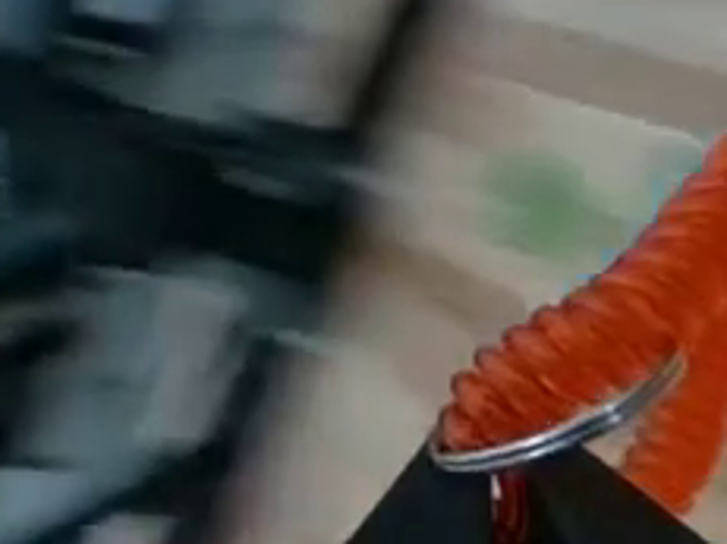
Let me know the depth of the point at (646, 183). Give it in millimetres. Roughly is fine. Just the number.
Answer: 450
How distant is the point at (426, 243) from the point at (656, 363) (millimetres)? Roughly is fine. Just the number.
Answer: 471
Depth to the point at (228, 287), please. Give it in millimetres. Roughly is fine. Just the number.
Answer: 637
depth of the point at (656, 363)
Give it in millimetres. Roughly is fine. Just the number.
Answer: 102
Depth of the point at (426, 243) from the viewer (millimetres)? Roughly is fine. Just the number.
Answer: 572
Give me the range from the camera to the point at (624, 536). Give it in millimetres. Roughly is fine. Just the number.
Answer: 76
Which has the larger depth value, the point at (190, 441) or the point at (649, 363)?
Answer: point at (190, 441)
